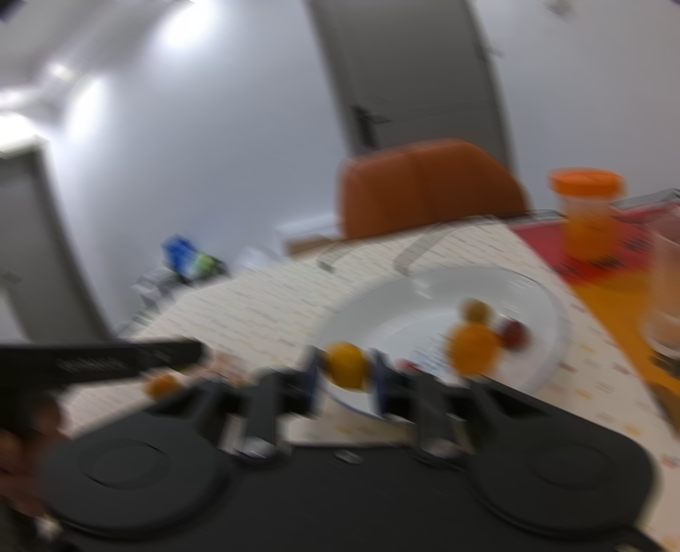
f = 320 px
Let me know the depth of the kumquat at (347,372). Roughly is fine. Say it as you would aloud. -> five inches
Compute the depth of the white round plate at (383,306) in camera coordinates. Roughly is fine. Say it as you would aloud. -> thirteen inches
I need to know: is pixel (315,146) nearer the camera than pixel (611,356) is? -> no
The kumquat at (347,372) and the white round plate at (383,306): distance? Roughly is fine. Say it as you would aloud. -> eight inches
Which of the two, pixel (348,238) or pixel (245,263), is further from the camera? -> pixel (245,263)
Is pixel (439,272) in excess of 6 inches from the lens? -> yes
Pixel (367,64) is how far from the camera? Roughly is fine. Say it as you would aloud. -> fifty-five inches
